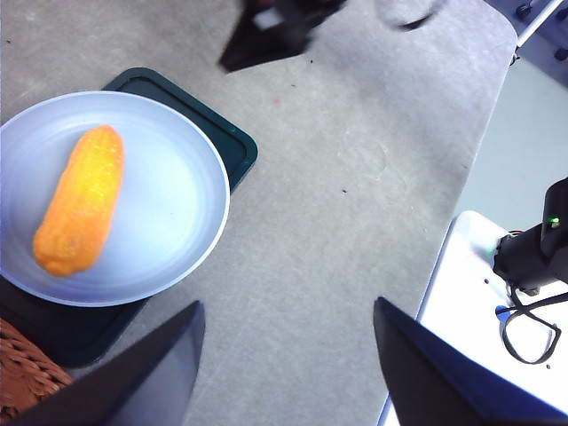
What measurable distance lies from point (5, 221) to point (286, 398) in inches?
10.55

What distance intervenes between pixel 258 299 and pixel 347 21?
0.428 metres

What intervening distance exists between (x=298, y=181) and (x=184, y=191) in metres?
0.125

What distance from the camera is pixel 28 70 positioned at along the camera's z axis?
0.400m

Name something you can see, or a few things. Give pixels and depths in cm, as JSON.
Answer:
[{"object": "basket", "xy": [23, 382], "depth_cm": 25.4}, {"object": "plate", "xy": [169, 205], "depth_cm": 37.6}]

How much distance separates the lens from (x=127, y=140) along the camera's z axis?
386mm

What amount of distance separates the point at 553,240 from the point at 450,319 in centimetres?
12.6

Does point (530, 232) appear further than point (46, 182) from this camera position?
Yes

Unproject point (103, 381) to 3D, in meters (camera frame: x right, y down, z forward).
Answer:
(-0.036, 0.032, 0.078)

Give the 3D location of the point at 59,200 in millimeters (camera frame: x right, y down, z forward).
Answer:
(-175, -10, 307)

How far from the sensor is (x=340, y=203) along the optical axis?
17.62 inches

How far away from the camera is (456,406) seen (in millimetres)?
73

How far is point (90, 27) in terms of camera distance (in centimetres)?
44.3

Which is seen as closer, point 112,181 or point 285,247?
point 112,181

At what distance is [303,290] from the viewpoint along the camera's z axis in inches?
15.40

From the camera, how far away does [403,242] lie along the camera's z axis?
450 millimetres

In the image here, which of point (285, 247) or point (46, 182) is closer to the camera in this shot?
point (46, 182)

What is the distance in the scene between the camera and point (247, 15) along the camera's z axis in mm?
282
